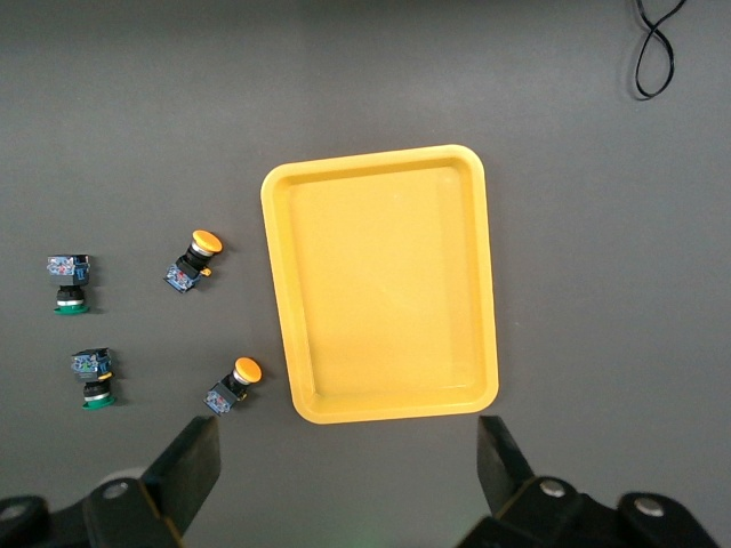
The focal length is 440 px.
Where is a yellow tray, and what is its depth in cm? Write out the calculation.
Pixel: (382, 287)
Edges: (369, 154), (398, 418)
Span in the image = sqrt((398 - 369)^2 + (418 - 154)^2) = 266 px
Physical span: about 33.3 cm
Distance = focal length * physical span / span in the image = 440 * 33.3 / 266 = 55.1 cm
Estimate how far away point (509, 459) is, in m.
0.12
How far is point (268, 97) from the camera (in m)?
0.54
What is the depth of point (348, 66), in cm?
52.5
